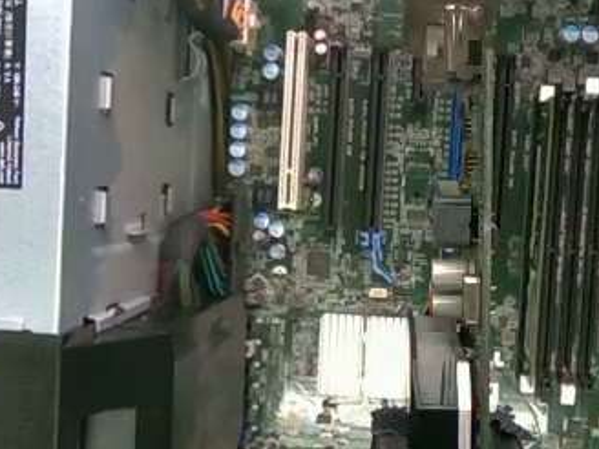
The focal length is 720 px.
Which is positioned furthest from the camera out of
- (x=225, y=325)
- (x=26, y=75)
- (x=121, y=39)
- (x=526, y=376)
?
(x=526, y=376)

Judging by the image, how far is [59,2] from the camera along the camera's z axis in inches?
8.88

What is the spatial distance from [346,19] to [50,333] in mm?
206

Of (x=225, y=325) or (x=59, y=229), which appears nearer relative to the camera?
(x=59, y=229)

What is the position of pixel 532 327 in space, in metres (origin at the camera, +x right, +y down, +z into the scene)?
(0.115, 0.051, 0.344)

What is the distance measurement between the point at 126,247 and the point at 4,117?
2.67 inches

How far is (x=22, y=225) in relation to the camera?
23.2 cm

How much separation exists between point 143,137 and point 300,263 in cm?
11.0

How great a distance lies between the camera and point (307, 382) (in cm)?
36.7

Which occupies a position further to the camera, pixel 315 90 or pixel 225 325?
pixel 315 90

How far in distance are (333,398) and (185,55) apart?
179 mm

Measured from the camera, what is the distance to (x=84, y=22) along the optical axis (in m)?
0.23

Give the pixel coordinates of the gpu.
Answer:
(439,448)

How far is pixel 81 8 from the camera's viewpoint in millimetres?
231

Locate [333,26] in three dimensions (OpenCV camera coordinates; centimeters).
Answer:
(1.7, -9.8, 35.5)

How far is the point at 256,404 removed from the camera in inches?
14.69

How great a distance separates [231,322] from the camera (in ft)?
1.06

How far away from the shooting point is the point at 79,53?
23.4 cm
